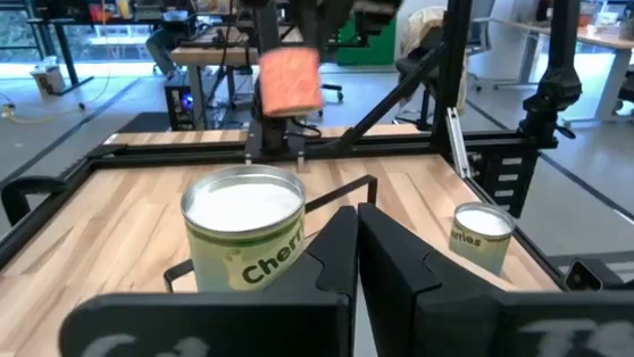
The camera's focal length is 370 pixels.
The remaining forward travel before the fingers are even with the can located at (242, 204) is 3.1 inches.
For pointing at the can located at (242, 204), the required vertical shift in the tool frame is down.
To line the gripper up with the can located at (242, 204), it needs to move 2.0 inches left.
